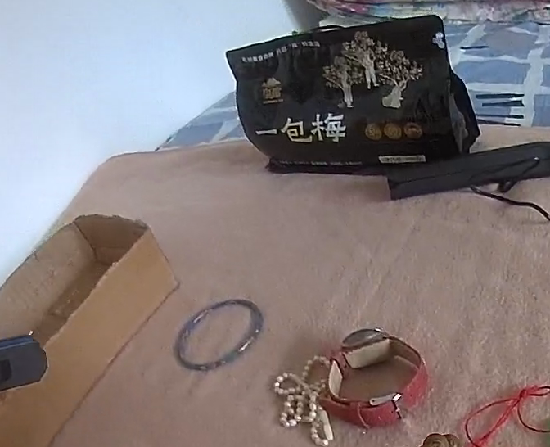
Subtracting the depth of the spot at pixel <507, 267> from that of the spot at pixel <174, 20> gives 57.8cm.
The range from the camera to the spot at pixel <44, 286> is 51.5cm.
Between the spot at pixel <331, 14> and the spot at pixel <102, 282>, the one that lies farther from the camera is the spot at pixel <331, 14>.
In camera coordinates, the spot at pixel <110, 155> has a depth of 82.2cm.
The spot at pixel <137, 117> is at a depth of 86.6cm.
